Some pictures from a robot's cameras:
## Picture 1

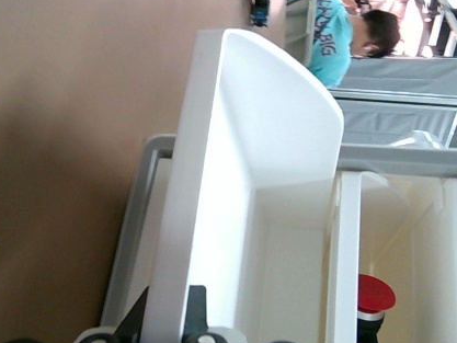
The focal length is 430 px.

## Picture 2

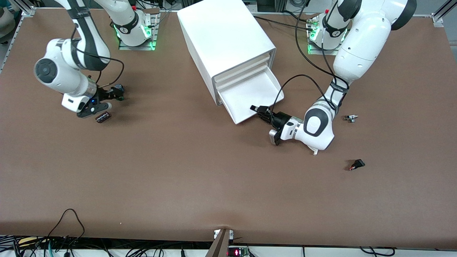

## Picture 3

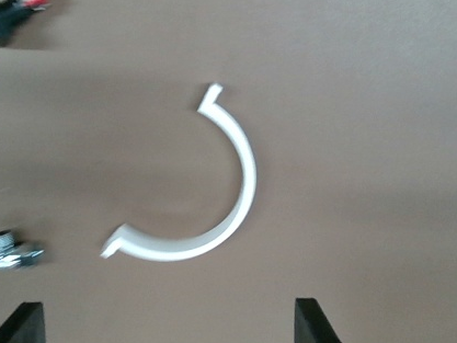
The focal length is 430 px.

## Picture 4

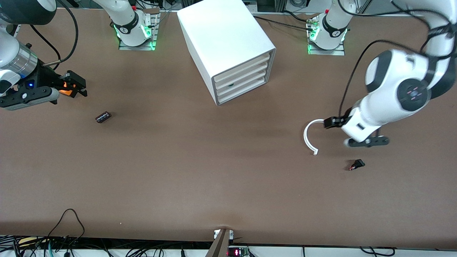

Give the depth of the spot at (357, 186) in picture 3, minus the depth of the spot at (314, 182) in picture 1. 139 mm
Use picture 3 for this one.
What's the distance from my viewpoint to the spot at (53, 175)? 398 mm
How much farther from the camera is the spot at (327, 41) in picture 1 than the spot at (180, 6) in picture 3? 1430 mm
